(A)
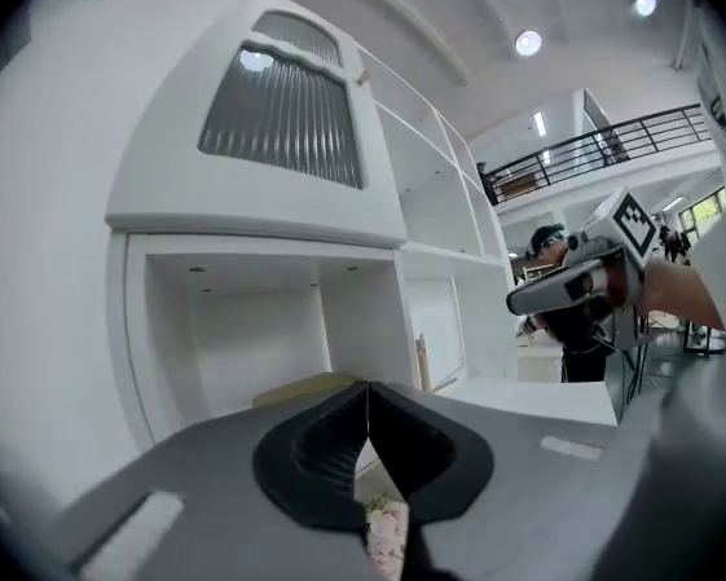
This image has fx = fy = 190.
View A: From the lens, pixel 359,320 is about 12.4 inches away.
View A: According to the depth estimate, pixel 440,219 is 23.1 inches from the camera.
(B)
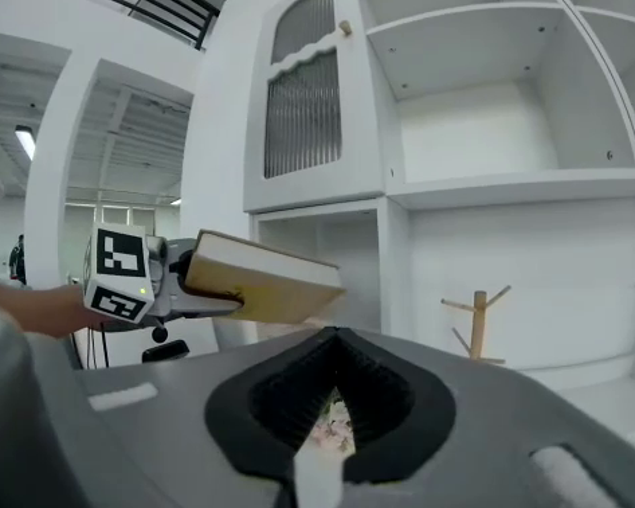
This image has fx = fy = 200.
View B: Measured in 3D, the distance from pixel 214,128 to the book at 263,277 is 43.4 inches.
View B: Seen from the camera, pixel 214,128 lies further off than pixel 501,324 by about 22.8 inches.
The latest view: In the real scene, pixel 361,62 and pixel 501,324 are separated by 23.8 inches, point to point.
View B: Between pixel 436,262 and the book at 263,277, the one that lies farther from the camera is pixel 436,262.
